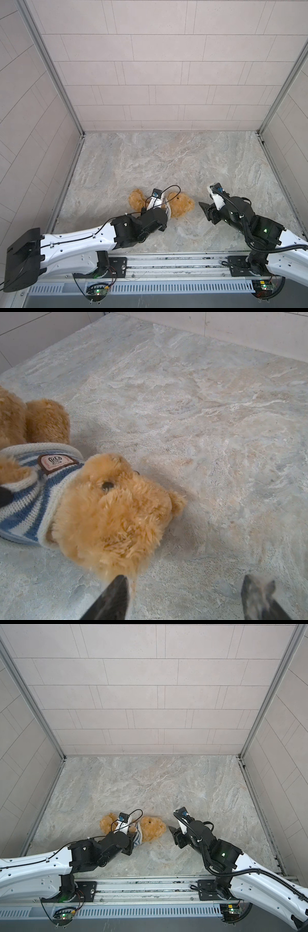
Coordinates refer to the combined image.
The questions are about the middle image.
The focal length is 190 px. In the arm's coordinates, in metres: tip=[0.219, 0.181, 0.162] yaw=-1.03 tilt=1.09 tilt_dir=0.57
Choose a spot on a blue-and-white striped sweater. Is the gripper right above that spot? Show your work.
Blue-and-white striped sweater: pixel (37, 511)
Going straight down, the gripper lands at: (187, 607)
Gap right in the image: about -0.130 m
Gap up in the image: about 0.064 m
Image right, in the arm's axes = (cos(yaw), sin(yaw)) = (cos(-1.03), sin(-1.03)) = (0.515, -0.857)
Image up, in the arm's axes = (-sin(yaw), cos(yaw)) = (0.857, 0.515)
Move = gap right * image right + gap up * image up = -0.130 * (0.515, -0.857) + 0.064 * (0.857, 0.515) = (-0.012, 0.144) m
Target = tip + move = (0.219, 0.181) + (-0.012, 0.144) = (0.207, 0.325) m
Length of the move = sqrt((-0.012)^2 + 0.144^2) = 0.144 m
Lined up (within 0.02 m)? 0.144 >= 0.02, so no
